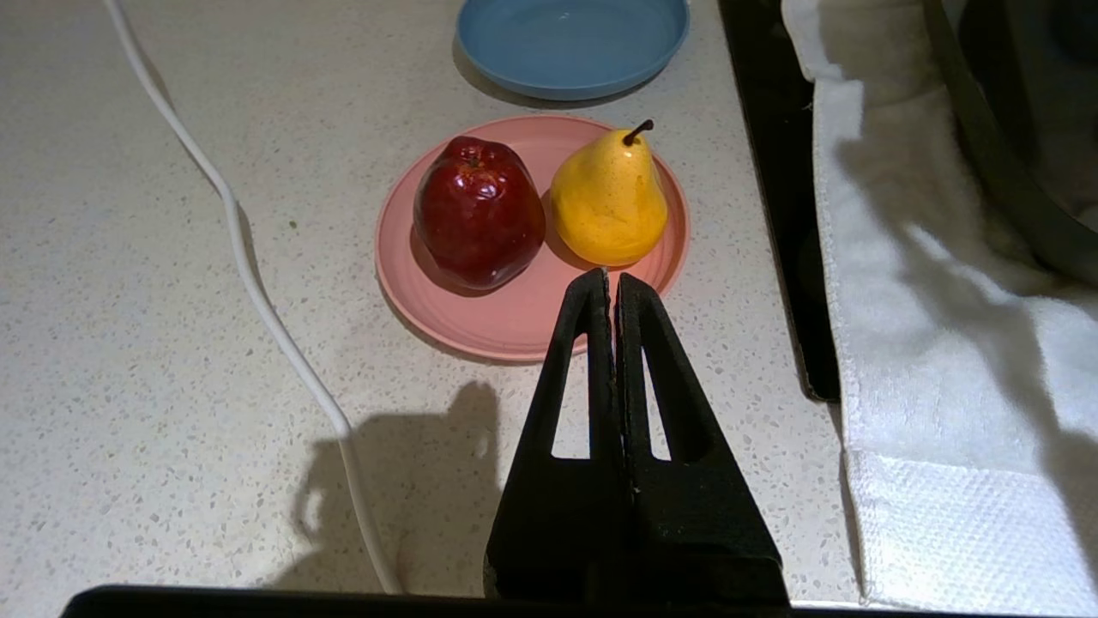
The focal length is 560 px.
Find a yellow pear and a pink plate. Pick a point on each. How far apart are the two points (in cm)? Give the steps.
Yellow pear: pixel (608, 201), depth ≈ 29.8 cm
Pink plate: pixel (515, 323), depth ≈ 32.8 cm
Gap in the image plane ≈ 8.3 cm
Depth gap = 32.8 - 29.8 = 3.0 cm
Distance = √(gap in the image plane² + depth gap²) = √(8.3² + 3.0²) = 8.8 cm
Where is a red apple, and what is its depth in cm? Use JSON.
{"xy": [478, 212], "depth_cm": 28.2}
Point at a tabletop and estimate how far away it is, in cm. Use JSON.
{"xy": [171, 361], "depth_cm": 33.1}
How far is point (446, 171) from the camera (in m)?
0.280
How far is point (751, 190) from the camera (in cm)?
38.7
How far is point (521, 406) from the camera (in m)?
0.307
